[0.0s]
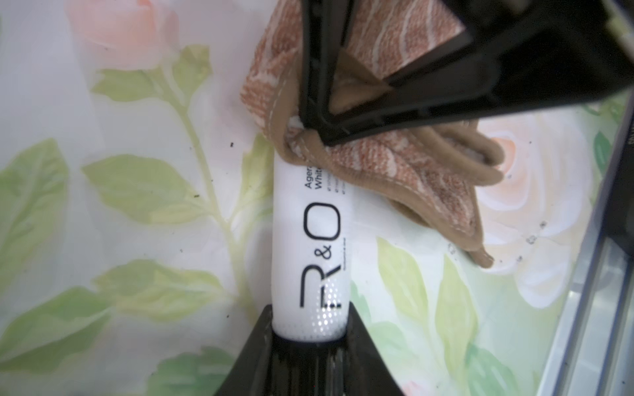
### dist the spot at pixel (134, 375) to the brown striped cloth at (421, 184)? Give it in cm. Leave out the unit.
12.8

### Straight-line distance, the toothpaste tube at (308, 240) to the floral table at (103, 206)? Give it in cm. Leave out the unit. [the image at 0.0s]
8.3

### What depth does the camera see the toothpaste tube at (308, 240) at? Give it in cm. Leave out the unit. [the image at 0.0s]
7.9

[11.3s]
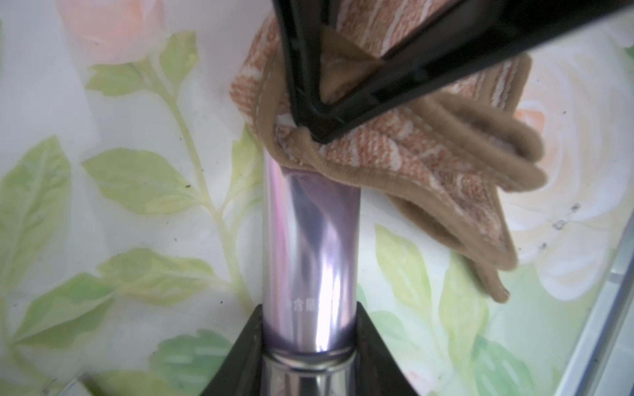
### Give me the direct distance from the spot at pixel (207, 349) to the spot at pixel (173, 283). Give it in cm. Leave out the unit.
2.9

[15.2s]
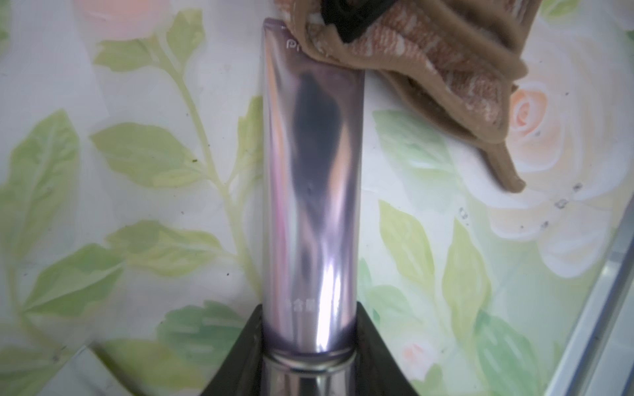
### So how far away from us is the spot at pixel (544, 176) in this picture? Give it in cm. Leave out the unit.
12.1

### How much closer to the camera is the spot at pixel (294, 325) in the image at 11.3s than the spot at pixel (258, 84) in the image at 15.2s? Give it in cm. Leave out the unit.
3.4

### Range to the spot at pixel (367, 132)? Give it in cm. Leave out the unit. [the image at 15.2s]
11.1

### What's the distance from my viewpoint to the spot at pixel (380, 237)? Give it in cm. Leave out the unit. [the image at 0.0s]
11.3

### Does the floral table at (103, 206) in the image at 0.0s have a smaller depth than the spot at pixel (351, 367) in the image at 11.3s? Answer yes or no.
no

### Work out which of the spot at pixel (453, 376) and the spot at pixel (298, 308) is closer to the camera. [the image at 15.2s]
spot at pixel (298, 308)

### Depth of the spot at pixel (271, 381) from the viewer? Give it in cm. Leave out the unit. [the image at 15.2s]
7.3

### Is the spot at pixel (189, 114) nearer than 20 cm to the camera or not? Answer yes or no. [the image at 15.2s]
yes

